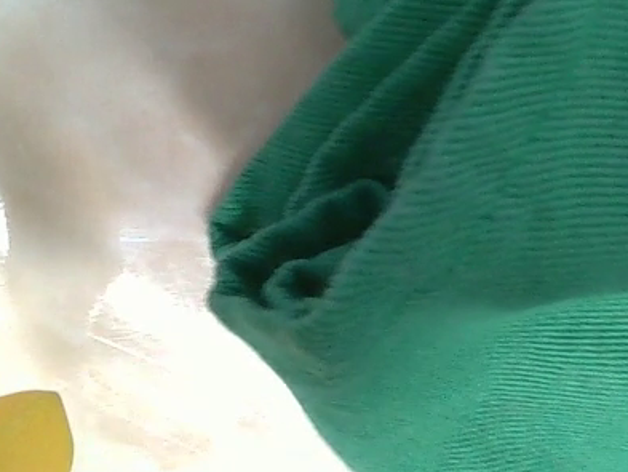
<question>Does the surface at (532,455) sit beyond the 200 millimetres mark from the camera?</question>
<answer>no</answer>
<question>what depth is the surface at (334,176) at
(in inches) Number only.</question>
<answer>4.0</answer>
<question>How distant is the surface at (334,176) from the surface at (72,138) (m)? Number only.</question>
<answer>0.049</answer>
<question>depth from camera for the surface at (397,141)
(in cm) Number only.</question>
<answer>9.8</answer>
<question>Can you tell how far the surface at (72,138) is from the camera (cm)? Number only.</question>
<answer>11.4</answer>
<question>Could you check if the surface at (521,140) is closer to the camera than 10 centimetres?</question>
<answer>yes</answer>
